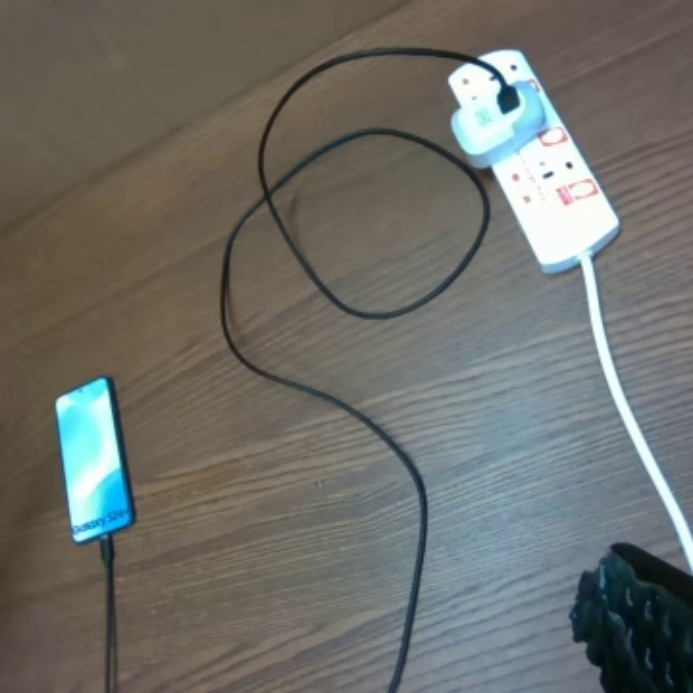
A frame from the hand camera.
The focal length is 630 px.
How long is the phone @ (x=89, y=420), measured along its longest visible side? Measure in cm.
15.9 cm
Tell me the distance from the viewpoint to the phone @ (x=89, y=420). Measure in cm.
65.2 cm
